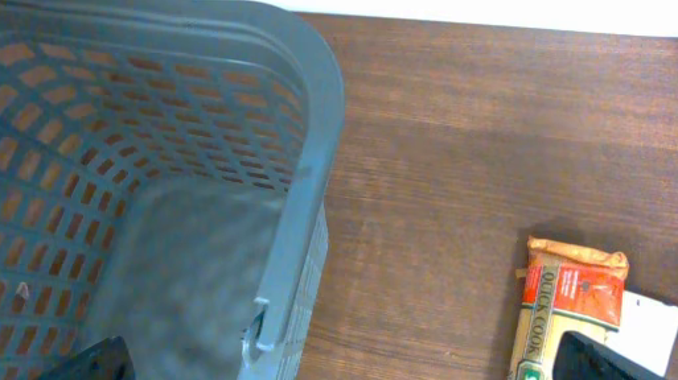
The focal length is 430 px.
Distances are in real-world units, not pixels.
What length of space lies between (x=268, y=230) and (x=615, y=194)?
37.8 cm

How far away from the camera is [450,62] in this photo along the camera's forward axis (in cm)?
54.1

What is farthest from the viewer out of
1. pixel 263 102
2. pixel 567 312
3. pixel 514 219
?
pixel 514 219

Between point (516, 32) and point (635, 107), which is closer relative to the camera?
point (635, 107)

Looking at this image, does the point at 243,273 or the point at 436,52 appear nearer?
the point at 243,273

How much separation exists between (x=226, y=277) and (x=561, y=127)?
412 millimetres

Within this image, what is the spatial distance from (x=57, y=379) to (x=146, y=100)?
313 mm

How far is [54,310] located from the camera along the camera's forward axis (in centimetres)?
40.3

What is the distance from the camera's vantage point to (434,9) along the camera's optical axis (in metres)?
0.55

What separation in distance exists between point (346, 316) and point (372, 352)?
46 millimetres

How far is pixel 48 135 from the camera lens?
1.270 ft

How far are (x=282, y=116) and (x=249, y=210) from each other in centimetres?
19.8

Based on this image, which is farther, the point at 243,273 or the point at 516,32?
the point at 516,32

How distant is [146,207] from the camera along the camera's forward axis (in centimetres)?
49.3

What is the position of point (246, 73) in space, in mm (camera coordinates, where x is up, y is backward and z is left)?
(72, -268, 57)

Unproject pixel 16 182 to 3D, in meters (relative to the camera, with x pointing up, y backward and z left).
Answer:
(0.006, -0.353, 0.264)

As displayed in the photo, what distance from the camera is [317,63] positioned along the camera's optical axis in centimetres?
22.0

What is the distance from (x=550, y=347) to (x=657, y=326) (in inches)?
4.28

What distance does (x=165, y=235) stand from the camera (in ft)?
1.57

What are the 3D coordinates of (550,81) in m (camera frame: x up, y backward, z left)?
(0.131, -0.514, -0.254)

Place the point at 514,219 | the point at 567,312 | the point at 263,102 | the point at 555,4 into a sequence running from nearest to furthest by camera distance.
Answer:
the point at 263,102
the point at 567,312
the point at 514,219
the point at 555,4

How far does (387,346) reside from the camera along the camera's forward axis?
43.6 cm

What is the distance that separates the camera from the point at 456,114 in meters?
0.52
